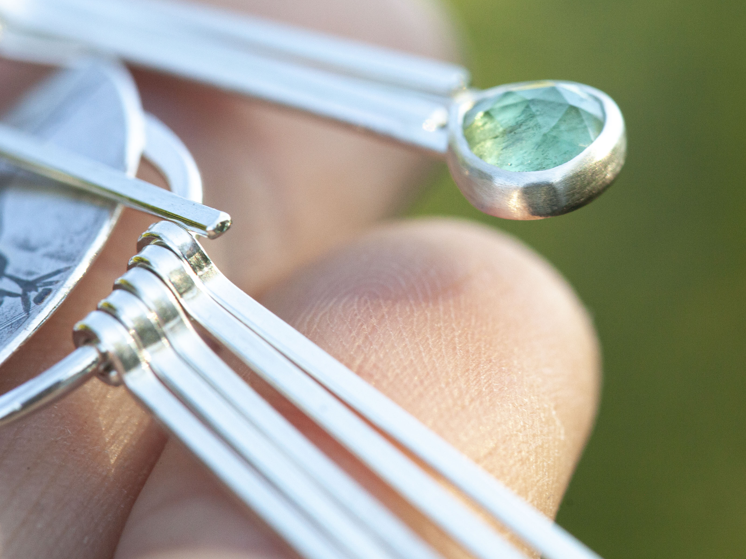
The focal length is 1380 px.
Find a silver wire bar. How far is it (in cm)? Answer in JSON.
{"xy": [251, 75], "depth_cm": 7.4}
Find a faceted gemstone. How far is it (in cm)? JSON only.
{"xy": [533, 127], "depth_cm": 6.0}
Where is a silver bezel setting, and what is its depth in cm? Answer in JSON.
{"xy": [538, 182], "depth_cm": 5.8}
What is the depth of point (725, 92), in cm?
10.7
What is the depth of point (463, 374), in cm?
6.0
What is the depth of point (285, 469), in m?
0.054
